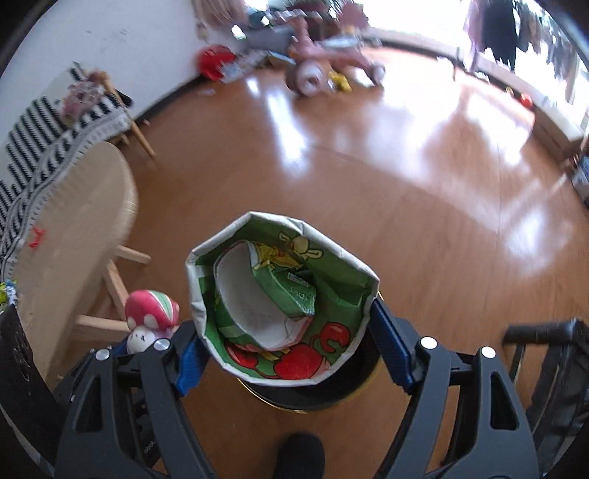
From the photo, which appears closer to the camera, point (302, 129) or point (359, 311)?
point (359, 311)

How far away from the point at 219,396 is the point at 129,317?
1.589 feet

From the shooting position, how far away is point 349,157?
805 millimetres

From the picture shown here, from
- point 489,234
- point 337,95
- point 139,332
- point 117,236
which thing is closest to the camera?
point 139,332

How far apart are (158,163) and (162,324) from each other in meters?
1.187

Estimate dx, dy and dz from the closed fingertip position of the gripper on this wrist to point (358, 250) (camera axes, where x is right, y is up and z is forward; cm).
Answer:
(17.3, 1.2, 48.9)

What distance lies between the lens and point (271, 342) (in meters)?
0.091

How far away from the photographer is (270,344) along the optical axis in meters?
0.091

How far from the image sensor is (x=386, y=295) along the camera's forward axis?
545mm

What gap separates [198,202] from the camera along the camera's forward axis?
0.799 meters

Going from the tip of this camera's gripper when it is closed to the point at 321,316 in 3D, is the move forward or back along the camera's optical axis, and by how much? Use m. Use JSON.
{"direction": "back", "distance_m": 0.026}

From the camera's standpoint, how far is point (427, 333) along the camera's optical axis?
477mm

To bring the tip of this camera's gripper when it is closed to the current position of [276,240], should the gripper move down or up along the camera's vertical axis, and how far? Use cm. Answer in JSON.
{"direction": "up", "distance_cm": 3.7}

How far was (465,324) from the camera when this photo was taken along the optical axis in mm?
461

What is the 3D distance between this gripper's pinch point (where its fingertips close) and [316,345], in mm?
32

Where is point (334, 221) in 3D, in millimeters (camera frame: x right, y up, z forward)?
(117, 60, 673)

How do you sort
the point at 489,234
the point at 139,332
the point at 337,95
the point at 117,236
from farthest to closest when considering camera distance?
the point at 337,95, the point at 489,234, the point at 117,236, the point at 139,332

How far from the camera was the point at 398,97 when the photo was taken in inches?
40.78

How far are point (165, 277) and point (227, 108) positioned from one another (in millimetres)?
1081

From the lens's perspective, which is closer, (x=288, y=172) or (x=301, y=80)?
(x=288, y=172)

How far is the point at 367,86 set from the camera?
113.7cm

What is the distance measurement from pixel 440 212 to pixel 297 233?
742 mm

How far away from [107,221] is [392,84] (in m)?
1.655

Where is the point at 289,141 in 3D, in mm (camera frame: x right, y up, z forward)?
(-27, 427, 899)

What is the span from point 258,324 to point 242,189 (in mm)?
762

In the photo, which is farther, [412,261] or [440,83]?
[440,83]

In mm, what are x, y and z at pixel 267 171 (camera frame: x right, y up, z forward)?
(-106, 263, 821)
